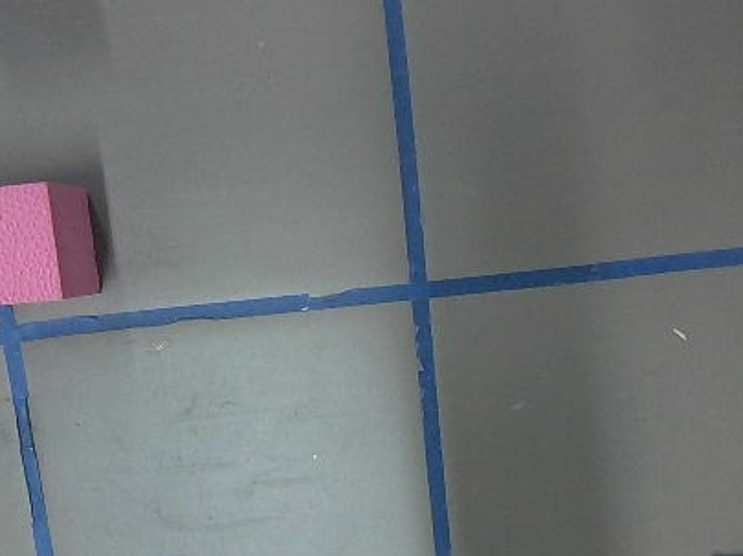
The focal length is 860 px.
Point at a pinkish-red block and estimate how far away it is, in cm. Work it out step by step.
Pixel: (13, 246)
Opposite edges: (10, 186), (21, 303)
Apparent size = √((21 − 10)² + (303 − 186)²) = 118 px
Real size ≈ 5.8 cm
Distance = focal length × real size ÷ apparent size = 860 × 5.8 ÷ 118 = 42.3 cm
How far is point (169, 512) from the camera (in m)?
0.517
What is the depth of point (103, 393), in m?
0.505
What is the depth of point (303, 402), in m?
0.505
